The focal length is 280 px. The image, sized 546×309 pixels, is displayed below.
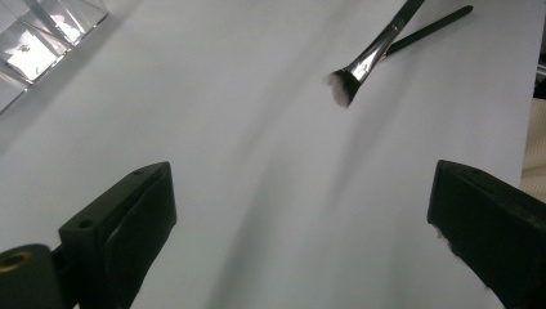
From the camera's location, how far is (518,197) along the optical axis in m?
0.068

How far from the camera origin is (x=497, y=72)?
22.2 cm

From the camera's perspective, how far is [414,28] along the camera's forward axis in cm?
23.7

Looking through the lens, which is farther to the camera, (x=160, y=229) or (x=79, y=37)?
(x=79, y=37)

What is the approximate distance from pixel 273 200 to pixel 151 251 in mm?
103

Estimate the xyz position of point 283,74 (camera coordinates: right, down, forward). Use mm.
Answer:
(9, -61, 213)

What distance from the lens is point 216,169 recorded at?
7.13 inches

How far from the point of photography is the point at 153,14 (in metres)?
0.231

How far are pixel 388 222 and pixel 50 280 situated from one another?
166 millimetres

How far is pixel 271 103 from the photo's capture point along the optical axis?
0.664 feet

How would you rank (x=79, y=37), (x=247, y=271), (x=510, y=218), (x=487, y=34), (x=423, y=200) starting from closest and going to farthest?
(x=510, y=218) < (x=247, y=271) < (x=423, y=200) < (x=79, y=37) < (x=487, y=34)

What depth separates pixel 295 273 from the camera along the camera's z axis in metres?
0.159

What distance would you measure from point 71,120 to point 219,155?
106mm

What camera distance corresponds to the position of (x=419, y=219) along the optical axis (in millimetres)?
173

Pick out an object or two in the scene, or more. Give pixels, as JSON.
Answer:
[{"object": "clear divided box", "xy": [39, 39]}]

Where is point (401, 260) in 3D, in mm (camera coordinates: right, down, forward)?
(76, 63, 164)

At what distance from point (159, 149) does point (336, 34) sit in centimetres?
16.8

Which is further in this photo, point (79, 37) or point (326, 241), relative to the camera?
point (79, 37)
